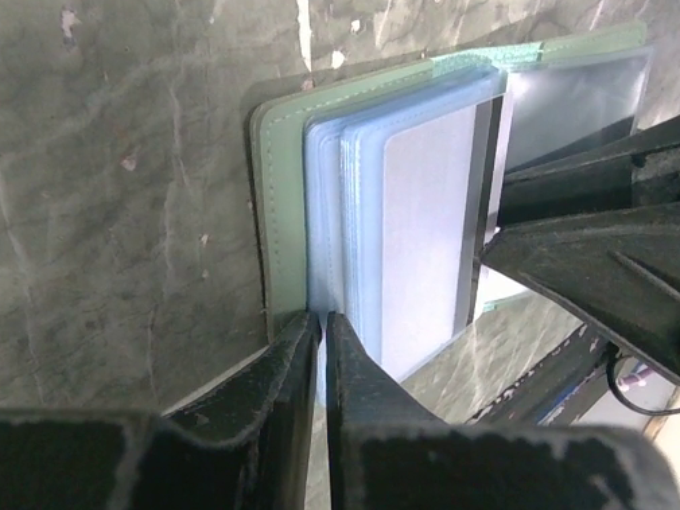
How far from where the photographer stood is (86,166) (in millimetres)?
97

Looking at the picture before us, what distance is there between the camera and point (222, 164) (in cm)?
11.6

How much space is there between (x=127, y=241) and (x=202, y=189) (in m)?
0.02

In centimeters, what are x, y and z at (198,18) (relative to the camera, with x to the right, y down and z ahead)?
(-2.7, -4.5, 9.9)

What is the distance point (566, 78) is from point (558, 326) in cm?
17.2

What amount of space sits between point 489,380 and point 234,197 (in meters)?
0.20

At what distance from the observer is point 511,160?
17.2 cm

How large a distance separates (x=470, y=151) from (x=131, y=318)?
102 millimetres

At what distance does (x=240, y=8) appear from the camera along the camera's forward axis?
0.341 ft

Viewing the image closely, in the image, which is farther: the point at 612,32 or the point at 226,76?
the point at 612,32

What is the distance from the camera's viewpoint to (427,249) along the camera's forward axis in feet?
0.52

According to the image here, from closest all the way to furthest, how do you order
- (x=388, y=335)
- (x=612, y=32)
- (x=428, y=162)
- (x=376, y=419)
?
(x=376, y=419)
(x=428, y=162)
(x=388, y=335)
(x=612, y=32)

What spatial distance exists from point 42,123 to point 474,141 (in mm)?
110

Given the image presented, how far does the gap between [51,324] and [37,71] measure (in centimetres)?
4.9

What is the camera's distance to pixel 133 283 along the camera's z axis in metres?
0.11

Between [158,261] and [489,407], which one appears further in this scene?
[489,407]

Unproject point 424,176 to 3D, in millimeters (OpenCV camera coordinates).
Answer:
(23, -21, 144)

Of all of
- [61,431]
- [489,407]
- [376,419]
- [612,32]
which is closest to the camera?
[61,431]

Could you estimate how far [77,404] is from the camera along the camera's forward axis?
0.12m

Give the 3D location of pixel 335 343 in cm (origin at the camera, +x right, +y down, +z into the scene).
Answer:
(-0.1, 2.0, 11.9)

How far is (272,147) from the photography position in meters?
0.12

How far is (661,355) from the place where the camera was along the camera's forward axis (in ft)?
0.54

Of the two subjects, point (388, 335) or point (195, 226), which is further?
point (388, 335)
